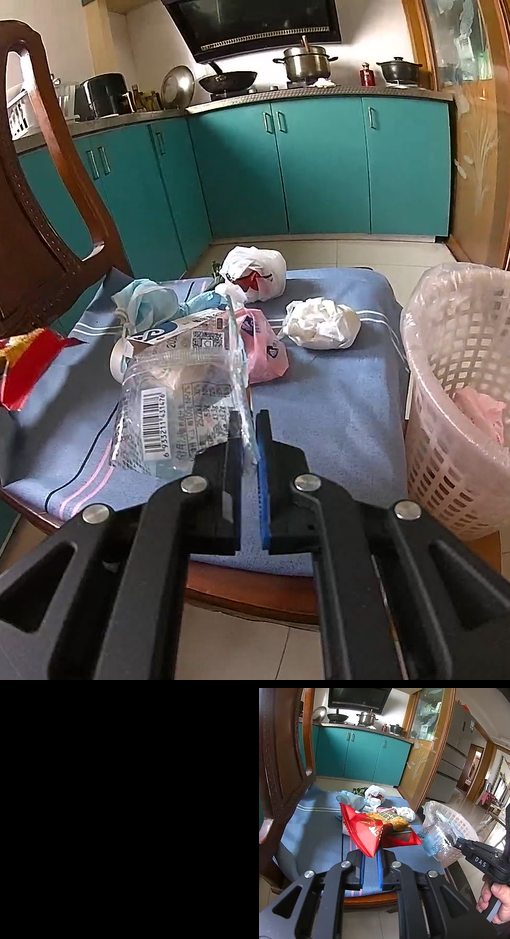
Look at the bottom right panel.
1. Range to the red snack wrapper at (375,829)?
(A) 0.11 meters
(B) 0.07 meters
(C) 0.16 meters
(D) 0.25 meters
(A) 0.11 meters
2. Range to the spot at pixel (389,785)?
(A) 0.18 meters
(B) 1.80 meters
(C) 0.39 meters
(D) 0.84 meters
(B) 1.80 meters
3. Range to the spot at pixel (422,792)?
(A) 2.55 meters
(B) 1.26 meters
(B) 1.26 meters
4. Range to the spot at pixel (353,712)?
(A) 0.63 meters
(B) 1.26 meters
(B) 1.26 meters
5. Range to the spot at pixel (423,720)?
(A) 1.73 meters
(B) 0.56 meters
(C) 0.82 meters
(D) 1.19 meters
(D) 1.19 meters
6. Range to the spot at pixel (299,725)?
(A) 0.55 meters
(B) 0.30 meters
(A) 0.55 meters
